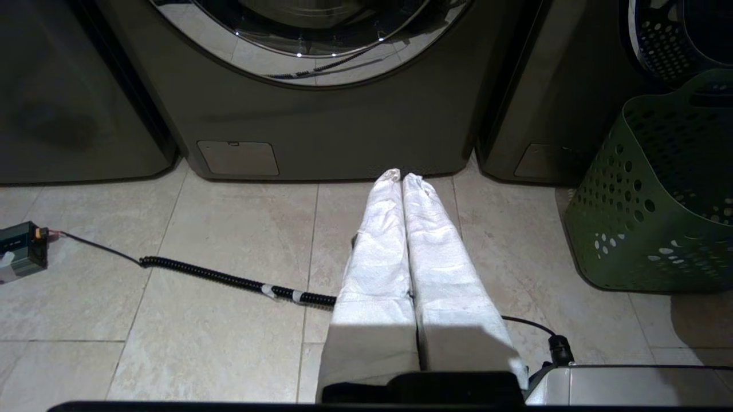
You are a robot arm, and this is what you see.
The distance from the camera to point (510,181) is 0.928 m.
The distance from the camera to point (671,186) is 0.821 m.
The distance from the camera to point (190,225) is 0.840 m.
